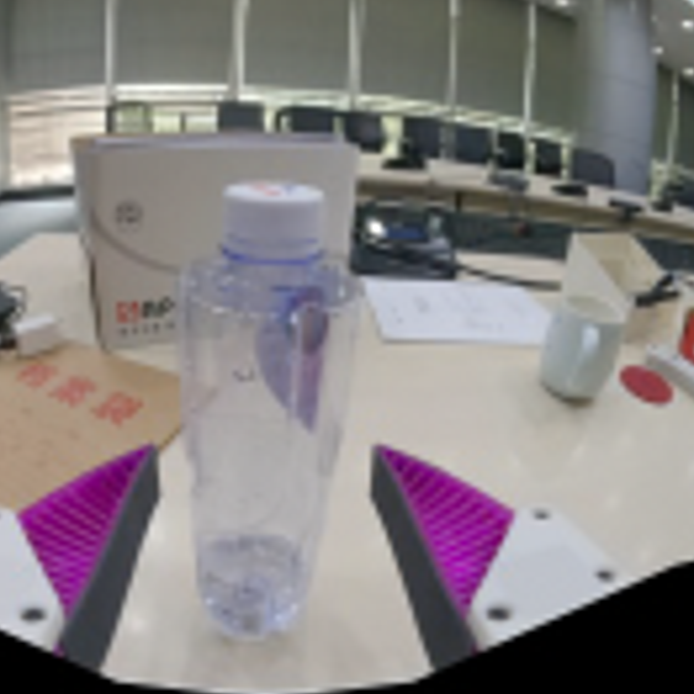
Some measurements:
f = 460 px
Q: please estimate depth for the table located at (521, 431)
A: 17 inches.
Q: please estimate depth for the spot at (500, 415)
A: 18 inches.
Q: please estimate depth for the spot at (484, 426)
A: 17 inches.
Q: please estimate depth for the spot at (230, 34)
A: 158 inches.
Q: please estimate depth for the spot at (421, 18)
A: 181 inches.
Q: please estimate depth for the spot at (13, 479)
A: 11 inches.
